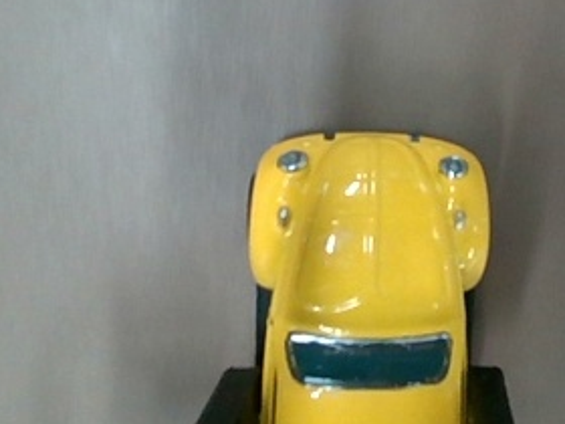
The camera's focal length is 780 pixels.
[request] Now find how far the surface at (329,364) is from the surface at (561,364). Roughly is fine.
[reply] 59 mm
[request] Now find how far the surface at (41,154) is from the surface at (182,114). Roughly is fine.
[reply] 29 mm
[request] Now find how far the surface at (168,180) is from the surface at (545,213). Roughly is fine.
[reply] 78 mm
[request] i need the depth for the surface at (561,364)
Roughly is fine.
[reply] 166 mm
[request] Which is at a greater distance from the camera, the surface at (41,154) or the surface at (329,364)?
[reply] the surface at (41,154)
